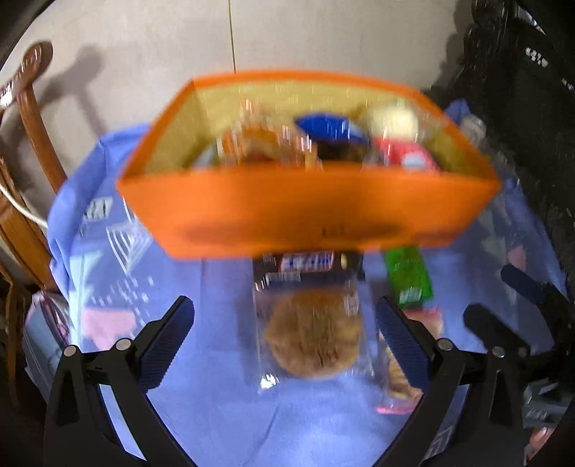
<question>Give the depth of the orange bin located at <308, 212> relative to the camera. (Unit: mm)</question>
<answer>152 mm.</answer>
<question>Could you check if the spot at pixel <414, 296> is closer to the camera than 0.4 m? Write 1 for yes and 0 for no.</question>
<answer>1</answer>
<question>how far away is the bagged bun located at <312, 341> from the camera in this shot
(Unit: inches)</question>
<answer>5.9 in.</answer>
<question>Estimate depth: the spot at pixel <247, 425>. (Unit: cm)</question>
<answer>13.3 cm.</answer>
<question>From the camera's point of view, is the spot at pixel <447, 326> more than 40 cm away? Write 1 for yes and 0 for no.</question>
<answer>0</answer>
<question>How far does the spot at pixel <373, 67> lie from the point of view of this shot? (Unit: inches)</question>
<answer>12.7 in.</answer>
